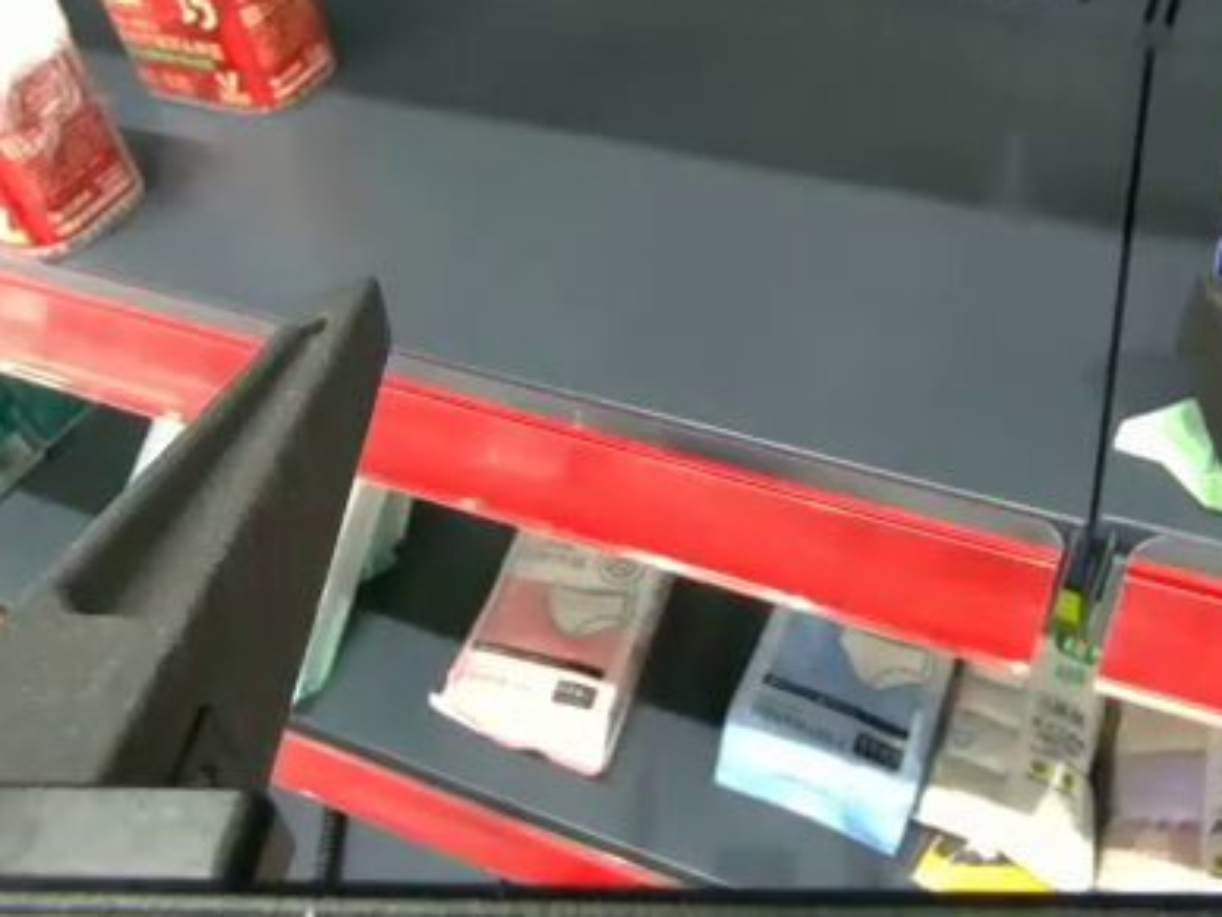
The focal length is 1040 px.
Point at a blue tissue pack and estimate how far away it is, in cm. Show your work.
Position in the image: (839, 701)
Opposite edges: (739, 696), (927, 758)
Size in pixels = √((927 − 739)² + (758 − 696)²) = 198 px
Actual size ≈ 11.8 cm
Depth = focal length × actual size ÷ size in pixels = 1040 × 11.8 ÷ 198 = 62.0 cm
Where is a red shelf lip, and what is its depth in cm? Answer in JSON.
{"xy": [1195, 650], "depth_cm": 26.9}
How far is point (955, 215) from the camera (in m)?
0.384
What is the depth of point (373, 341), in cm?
12.8
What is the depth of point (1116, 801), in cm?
60.6
